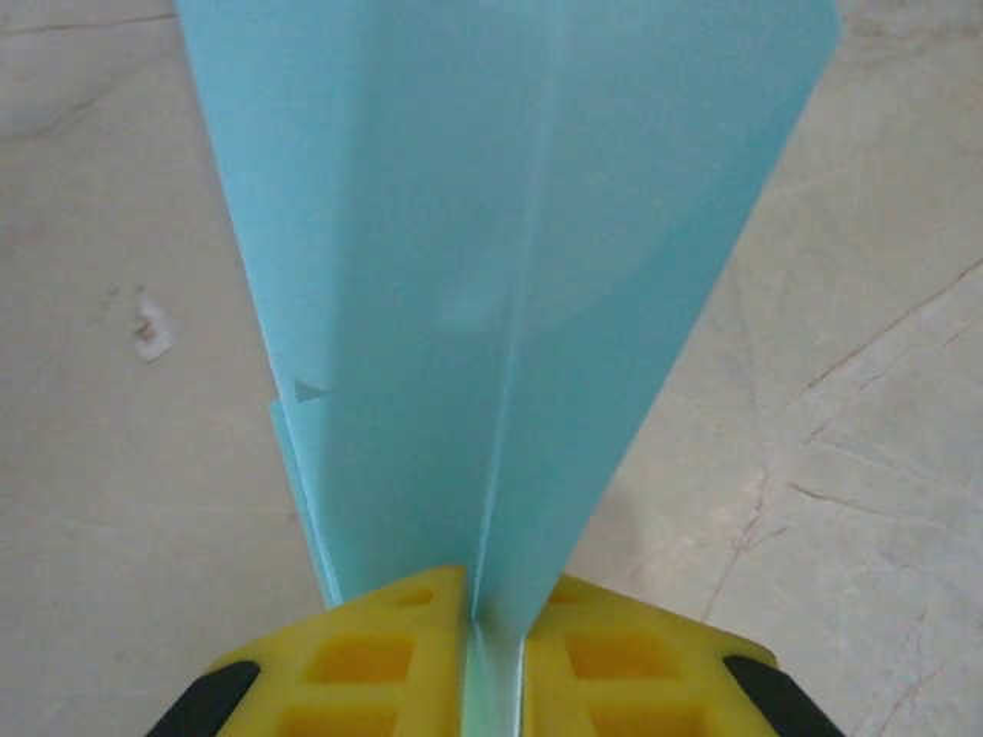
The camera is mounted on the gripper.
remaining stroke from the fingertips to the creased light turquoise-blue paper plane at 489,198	0.037 m
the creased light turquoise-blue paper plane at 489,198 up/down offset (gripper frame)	up: 0.054 m
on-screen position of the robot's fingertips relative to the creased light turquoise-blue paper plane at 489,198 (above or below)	below
